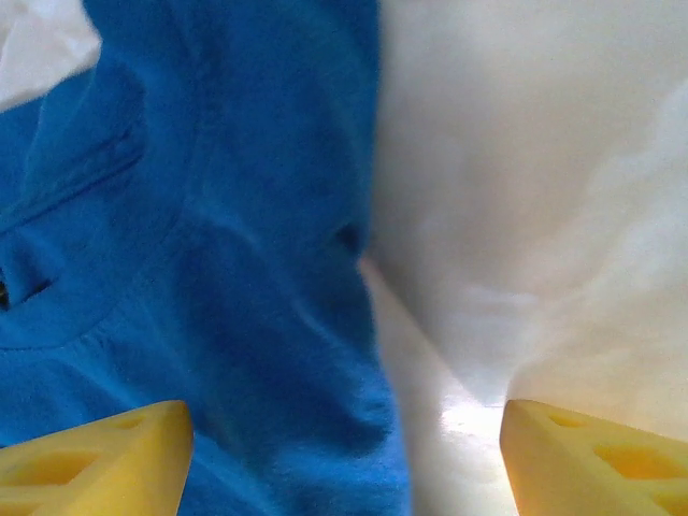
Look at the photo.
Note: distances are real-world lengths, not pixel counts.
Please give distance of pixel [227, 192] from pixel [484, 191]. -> 5.3 cm.
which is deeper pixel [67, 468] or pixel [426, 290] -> Pixel [426, 290].
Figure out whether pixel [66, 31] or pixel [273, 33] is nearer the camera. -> Pixel [273, 33].
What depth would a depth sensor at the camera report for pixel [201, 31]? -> 8.4 cm.
